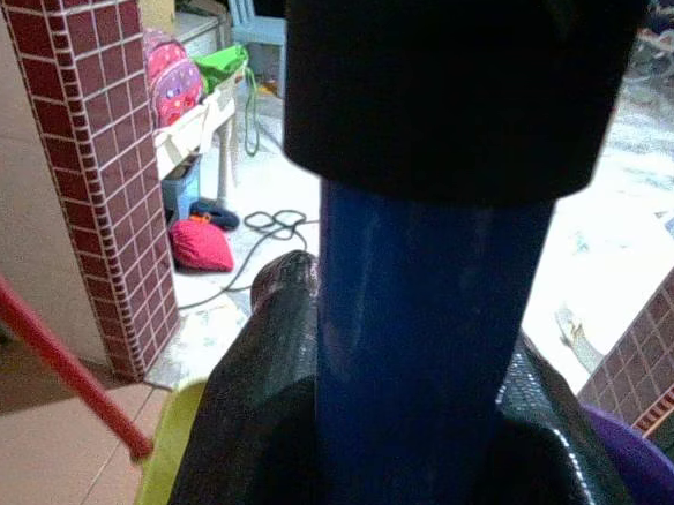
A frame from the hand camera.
Ranking point (600, 379) and point (62, 159) by distance from the camera, which comes out farther?
point (600, 379)
Ranking point (210, 70) and point (92, 389) by distance from the camera, which comes out farther?
point (210, 70)
Ranking point (64, 263) and point (129, 63) by distance from the camera, which comes out farther?
point (64, 263)
How far away from the viewer does point (637, 331) sit?
around 81.3 cm
Any idea how far point (600, 379) is from point (637, 331)?
around 13.0 cm
How far are point (64, 263) and point (62, 159) from each other?
around 22.0 cm
